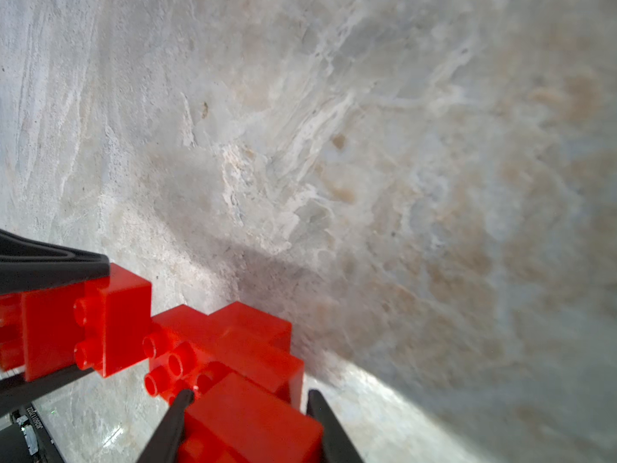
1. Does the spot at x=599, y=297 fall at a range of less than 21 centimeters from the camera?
Yes.
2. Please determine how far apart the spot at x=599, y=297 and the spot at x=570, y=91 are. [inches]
1.8 inches.
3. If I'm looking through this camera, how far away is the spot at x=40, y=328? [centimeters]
8.3 centimeters.
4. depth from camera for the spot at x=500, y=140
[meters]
0.088 meters.
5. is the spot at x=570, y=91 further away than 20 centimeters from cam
No.
